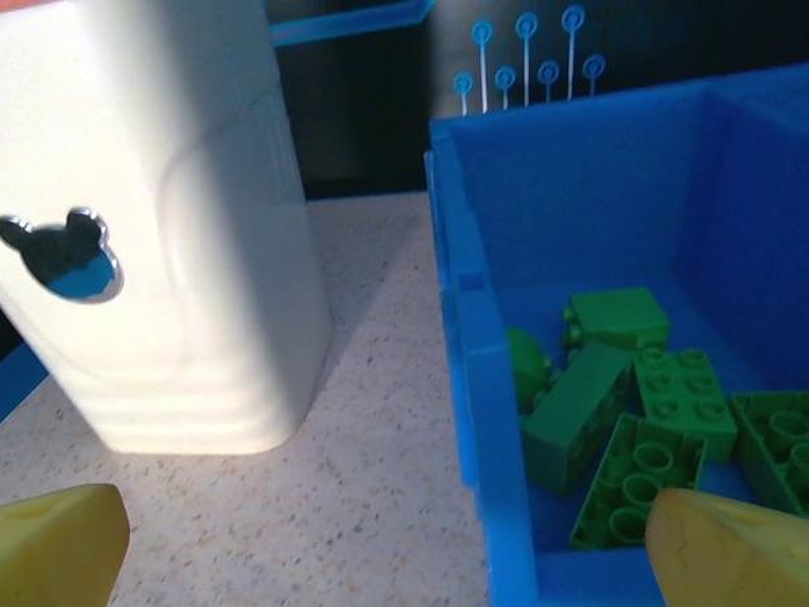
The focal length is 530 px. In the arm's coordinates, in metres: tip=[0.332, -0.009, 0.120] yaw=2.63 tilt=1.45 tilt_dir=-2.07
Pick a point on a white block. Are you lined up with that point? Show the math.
White block: pixel (173, 244)
Where the gripper would land if it went straight down: below the picture
Gap right in the picture ≈ -0.079 m
Gap up in the picture ≈ 0.122 m
Picture right, in the arm's axes = (cos(yaw), sin(yaw)) = (cos(2.63), sin(2.63)) = (-0.872, 0.490)
Picture up, in the arm's axes = (-sin(yaw), cos(yaw)) = (-0.490, -0.872)
Move = gap right × picture right + gap up × picture up = -0.079 × (-0.872, 0.490) + 0.122 × (-0.490, -0.872) = (0.009, -0.145) m
Target = tip + move = (0.332, -0.009) + (0.009, -0.145) = (0.341, -0.154) m
Length of the move = √(0.009² + (-0.145)²) = 0.145 m
Lined up (within 0.02 m)? 0.145 ≥ 0.02, so no
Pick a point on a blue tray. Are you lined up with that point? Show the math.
Blue tray: pixel (484, 352)
Where the gripper would land if it went straight down: below the picture
Gap right in the picture ≈ 0.024 m
Gap up in the picture ≈ 0.045 m
Picture right, in the arm's axes = (cos(yaw), sin(yaw)) = (cos(2.63), sin(2.63)) = (-0.872, 0.490)
Picture up, in the arm's axes = (-sin(yaw), cos(yaw)) = (-0.490, -0.872)
Move = gap right × picture right + gap up × picture up = 0.024 × (-0.872, 0.490) + 0.045 × (-0.490, -0.872) = (-0.043, -0.027) m
Target = tip + move = (0.332, -0.009) + (-0.043, -0.027) = (0.289, -0.036) m
Length of the move = √((-0.043)² + (-0.027)²) = 0.051 m
Lined up (within 0.02 m)? 0.051 ≥ 0.02, so no
